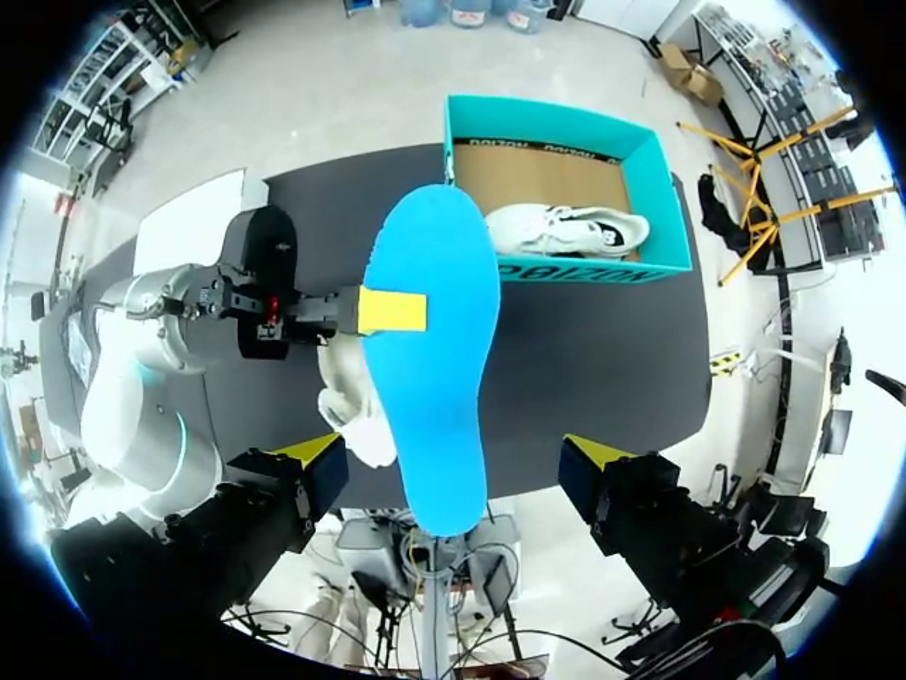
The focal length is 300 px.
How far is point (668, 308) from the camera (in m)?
0.544
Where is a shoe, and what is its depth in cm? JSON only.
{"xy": [524, 227], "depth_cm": 44.2}
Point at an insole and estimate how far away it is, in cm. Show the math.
Location: (432, 248)
Edges: (365, 361), (484, 361)
Apparent size = 484 − 365 = 119 px
True size ≈ 7.4 cm
Distance from the camera = focal length × true size ÷ apparent size = 300 × 7.4 ÷ 119 = 18.7 cm
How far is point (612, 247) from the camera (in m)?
0.443
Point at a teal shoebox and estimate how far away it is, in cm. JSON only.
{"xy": [511, 149], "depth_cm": 51.1}
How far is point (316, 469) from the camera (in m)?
0.082
